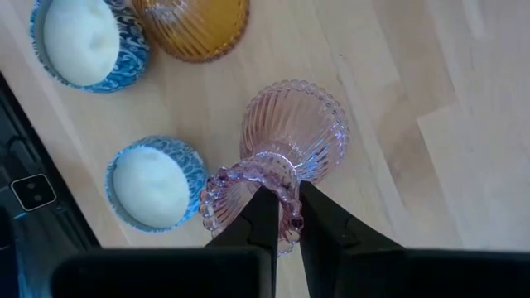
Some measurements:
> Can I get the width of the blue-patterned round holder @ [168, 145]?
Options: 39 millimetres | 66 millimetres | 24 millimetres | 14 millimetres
66 millimetres
